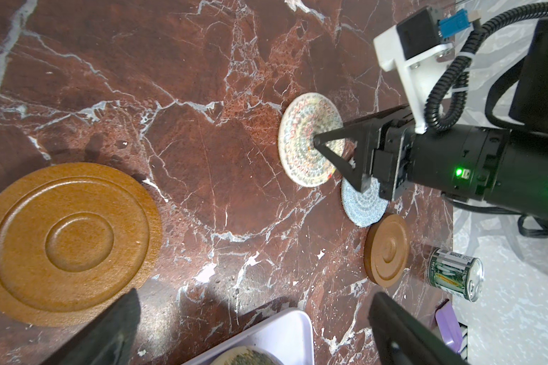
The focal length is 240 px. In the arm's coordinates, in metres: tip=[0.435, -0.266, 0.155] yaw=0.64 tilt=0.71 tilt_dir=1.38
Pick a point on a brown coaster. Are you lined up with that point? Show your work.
Brown coaster: at (65, 244)
Going straight down, the gripper lands at: (170, 229)
Gap right in the picture ≈ -0.073 m
Gap up in the picture ≈ 0.001 m
Picture right, in the arm's axes = (cos(yaw), sin(yaw)) = (cos(0.64), sin(0.64)) = (0.802, 0.597)
Picture up, in the arm's axes = (-sin(yaw), cos(yaw)) = (-0.597, 0.802)
Move = gap right × picture right + gap up × picture up = -0.073 × (0.802, 0.597) + 0.001 × (-0.597, 0.802) = (-0.059, -0.043) m
Target = tip + move = (0.435, -0.266) + (-0.059, -0.043) = (0.376, -0.309) m
Distance to move = √((-0.059)² + (-0.043)²) = 0.073 m
Lined up (within 0.02 m)? 0.073 ≥ 0.02, so no
